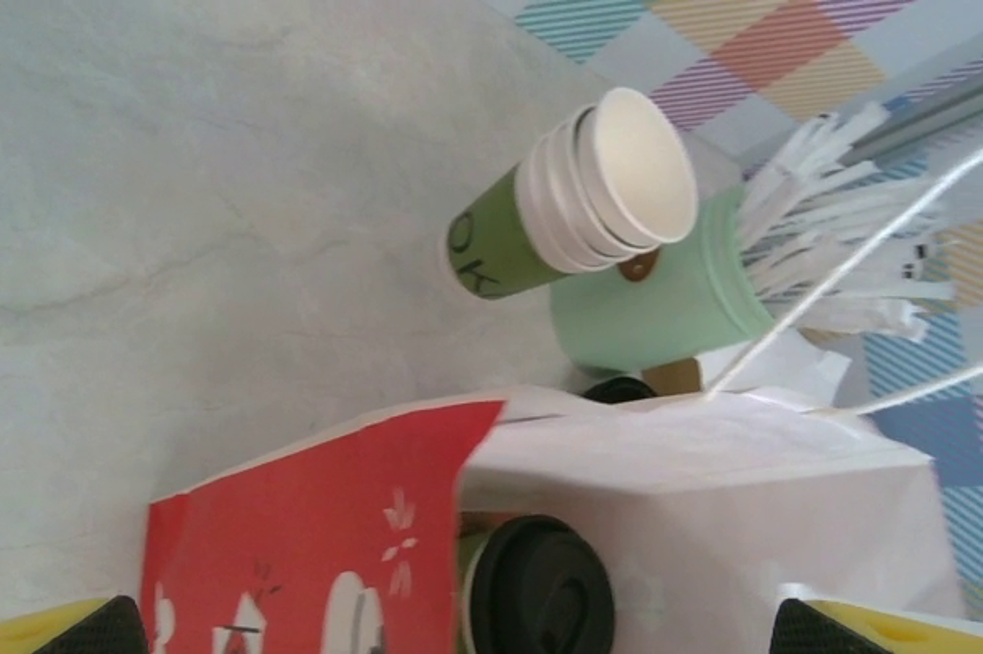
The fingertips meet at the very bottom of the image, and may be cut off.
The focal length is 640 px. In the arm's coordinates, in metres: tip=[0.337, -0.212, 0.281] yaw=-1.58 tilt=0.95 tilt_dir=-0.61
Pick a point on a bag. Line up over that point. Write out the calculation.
Bag: at (292, 627)
Where the gripper would land: (97, 597)
Error right in the image ≈ 0.020 m
Error up in the image ≈ -0.006 m
Image right, in the arm's axes = (cos(yaw), sin(yaw)) = (cos(-1.58), sin(-1.58)) = (-0.009, -1.000)
Image up, in the arm's axes = (-sin(yaw), cos(yaw)) = (1.000, -0.009)
Move = error right × image right + error up × image up = 0.020 × (-0.009, -1.000) + (-0.006) × (1.000, -0.009) = (-0.006, -0.020) m
Target = tip + move = (0.337, -0.212) + (-0.006, -0.020) = (0.331, -0.232) m
Distance to move = √((-0.006)² + (-0.020)²) = 0.021 m
Lined up before moving (within 0.02 m)? 0.021 ≥ 0.02, so no
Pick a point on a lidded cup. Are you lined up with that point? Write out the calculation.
Lidded cup: at (541, 636)
Where the gripper would land: (97, 597)
Error right in the image ≈ 0.151 m
Error up in the image ≈ -0.018 m
Image right, in the arm's axes = (cos(yaw), sin(yaw)) = (cos(-1.58), sin(-1.58)) = (-0.009, -1.000)
Image up, in the arm's axes = (-sin(yaw), cos(yaw)) = (1.000, -0.009)
Move = error right × image right + error up × image up = 0.151 × (-0.009, -1.000) + (-0.018) × (1.000, -0.009) = (-0.019, -0.151) m
Target = tip + move = (0.337, -0.212) + (-0.019, -0.151) = (0.318, -0.363) m
Distance to move = √((-0.019)² + (-0.151)²) = 0.152 m
Lined up (within 0.02 m)? 0.152 ≥ 0.02, so no
